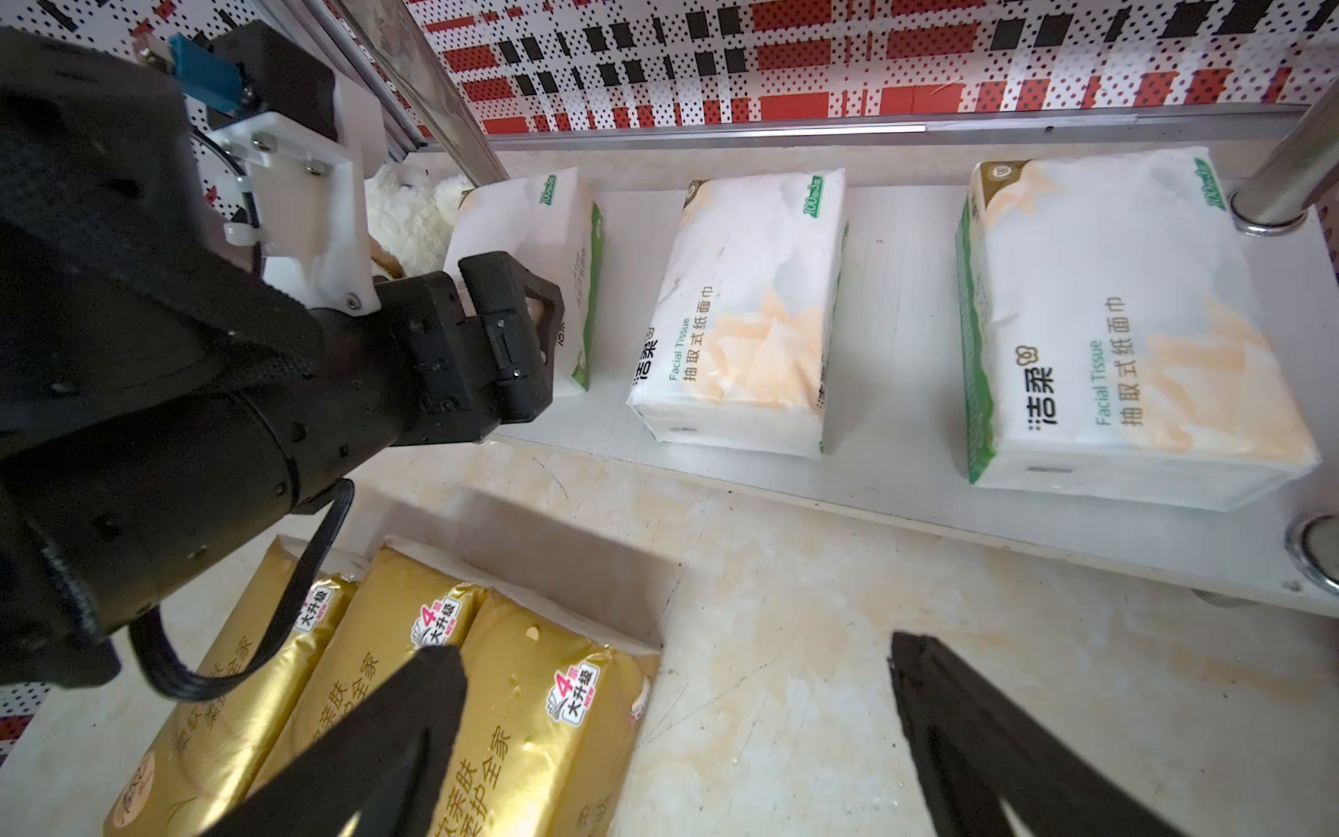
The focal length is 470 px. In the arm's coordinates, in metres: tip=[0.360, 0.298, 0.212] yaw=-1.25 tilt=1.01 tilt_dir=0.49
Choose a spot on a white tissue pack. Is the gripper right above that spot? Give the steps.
White tissue pack: at (1132, 396)
Going straight down, the gripper lands at: (769, 696)
Error right in the image ≈ 0.145 m
Error up in the image ≈ 0.084 m
Image right, in the arm's axes = (cos(yaw), sin(yaw)) = (cos(-1.25), sin(-1.25)) = (0.315, -0.949)
Image up, in the arm's axes = (-sin(yaw), cos(yaw)) = (0.949, 0.315)
Move = error right · image right + error up · image up = 0.145 · (0.315, -0.949) + 0.084 · (0.949, 0.315) = (0.125, -0.111) m
Goal = tip + move = (0.360, 0.298) + (0.125, -0.111) = (0.485, 0.187) m
Length of the move = √(0.125² + (-0.111)²) = 0.167 m
Lined up (within 0.02 m)? 0.167 ≥ 0.02, so no
